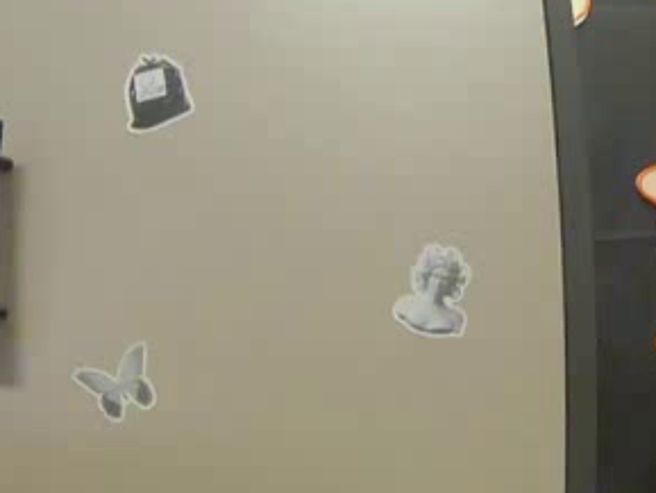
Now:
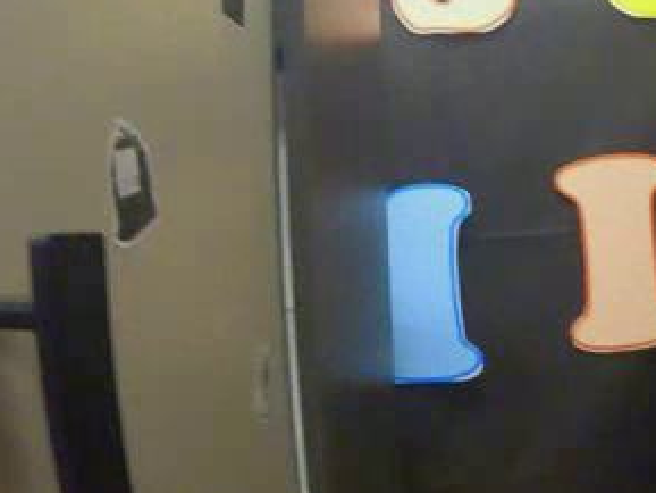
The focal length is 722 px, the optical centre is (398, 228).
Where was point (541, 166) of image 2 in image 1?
[623, 169]
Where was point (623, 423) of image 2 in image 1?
out of view
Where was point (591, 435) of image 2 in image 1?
out of view
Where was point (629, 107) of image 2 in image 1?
out of view
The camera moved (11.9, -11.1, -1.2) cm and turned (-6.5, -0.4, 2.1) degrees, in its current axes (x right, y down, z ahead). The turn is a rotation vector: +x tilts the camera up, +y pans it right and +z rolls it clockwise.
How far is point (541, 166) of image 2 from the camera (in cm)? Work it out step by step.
In image 1: (623, 169)
Lens distortion: too large to triangulate
Depth ~ 92.2 cm
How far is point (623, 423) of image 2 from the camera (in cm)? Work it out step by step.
In image 1: out of view, so can't triangulate
Depth ~ 91.3 cm
